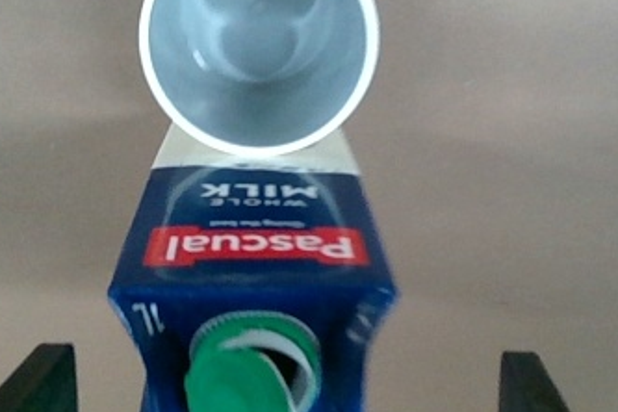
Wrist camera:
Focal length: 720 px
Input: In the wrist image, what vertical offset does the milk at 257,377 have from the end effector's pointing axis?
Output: 0.007 metres up
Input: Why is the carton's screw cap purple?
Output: It isn't purple; it's green.
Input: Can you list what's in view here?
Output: Milk carton, empty cup, dark gripper tips, plain brownish surface
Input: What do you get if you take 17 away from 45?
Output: Taking 17 away from 45 leaves 28.
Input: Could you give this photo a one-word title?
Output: Breakfast
